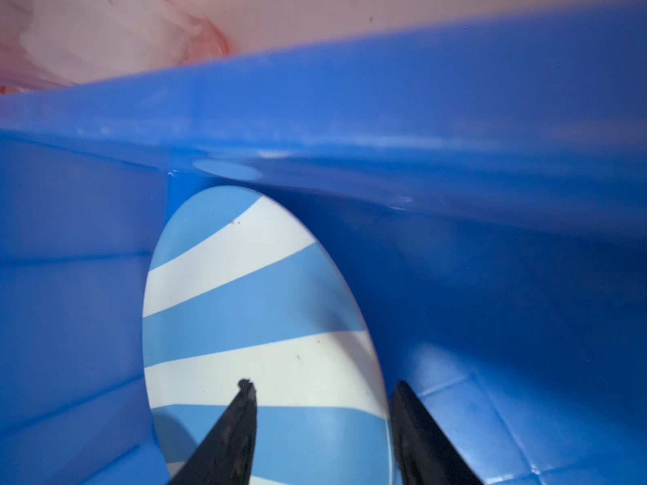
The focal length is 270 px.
[INFO] nearer to lens (pixel (519,430) / pixel (14,368)): pixel (519,430)
[INFO] 3D distance between pixel (615,410) and pixel (519,430): 0.03 metres
[INFO] proximity winner pixel (516,243) vs pixel (63,170): pixel (516,243)
[INFO] depth reading for pixel (357,437): 0.11 metres
[INFO] distance between pixel (357,437) and pixel (63,170): 0.19 metres
[INFO] depth at pixel (645,435): 0.08 metres
